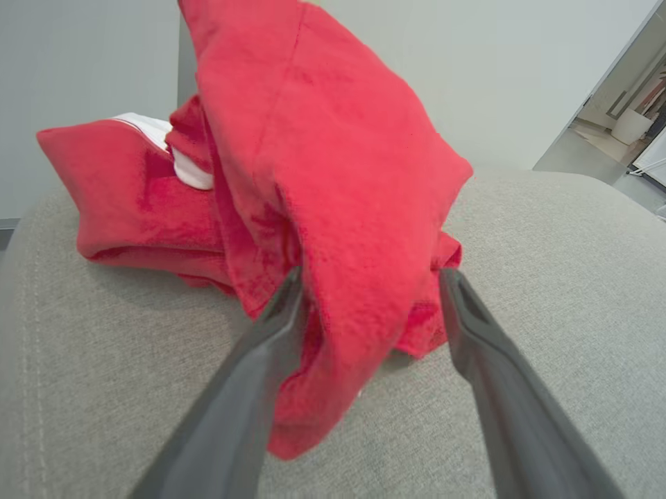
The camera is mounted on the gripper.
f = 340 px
How much farther off is the seat @ column 578, row 277 than the spot at pixel column 615, row 423? Approximately 12.4 cm
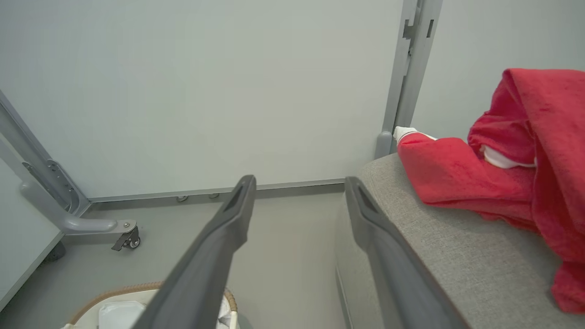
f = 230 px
How much farther off is the seat @ column 438, row 251 than the clothing @ column 512, row 182? Approximately 3.4 cm
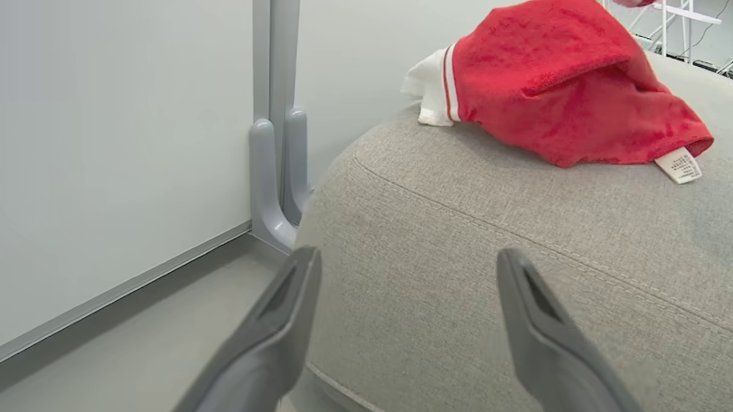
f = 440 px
How much farther off is the spot at pixel column 440, row 181 than the spot at pixel column 558, row 350? Approximately 26.4 cm
